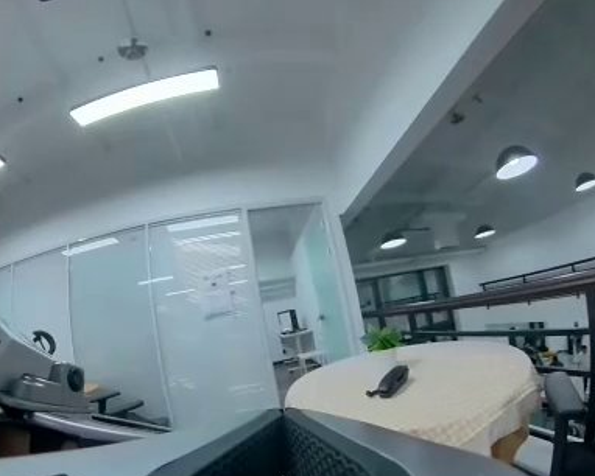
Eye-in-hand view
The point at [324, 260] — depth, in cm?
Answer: Looking through the camera, the point at [324, 260] is about 279.5 cm away.
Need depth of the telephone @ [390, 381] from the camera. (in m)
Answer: The range from the camera to the telephone @ [390, 381] is 0.632 m.
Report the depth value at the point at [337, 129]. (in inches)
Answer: The z-distance from the camera to the point at [337, 129] is 104.0 in.
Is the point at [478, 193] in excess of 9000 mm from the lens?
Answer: No
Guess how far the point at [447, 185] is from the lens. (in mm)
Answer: From where the picture was taken, the point at [447, 185] is about 4820 mm away.
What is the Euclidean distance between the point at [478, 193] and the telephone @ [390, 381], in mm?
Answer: The segment joining the point at [478, 193] and the telephone @ [390, 381] has a length of 6238 mm.
